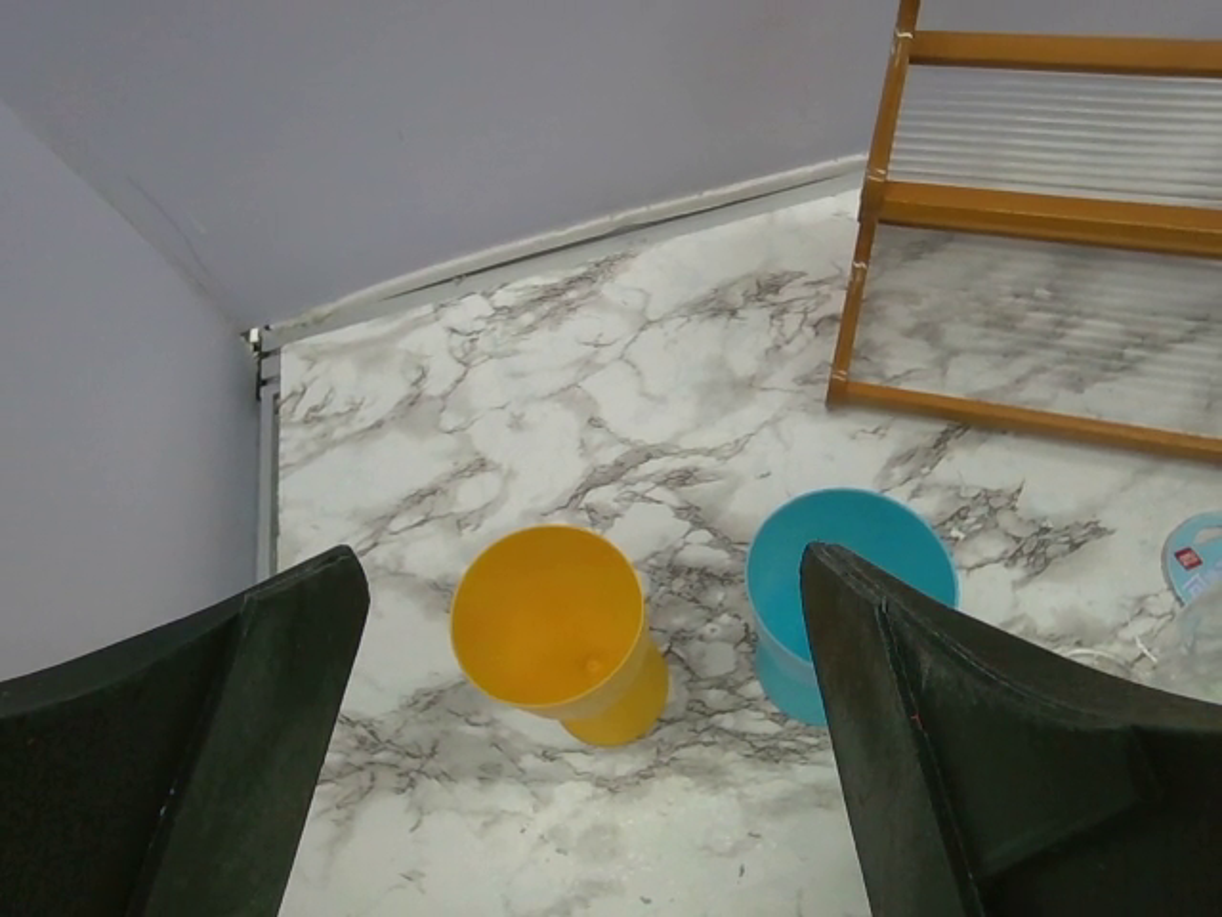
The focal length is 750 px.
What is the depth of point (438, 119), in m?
0.542
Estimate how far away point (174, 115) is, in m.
0.499
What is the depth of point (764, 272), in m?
0.592
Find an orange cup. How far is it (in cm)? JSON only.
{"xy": [558, 627], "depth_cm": 39.7}
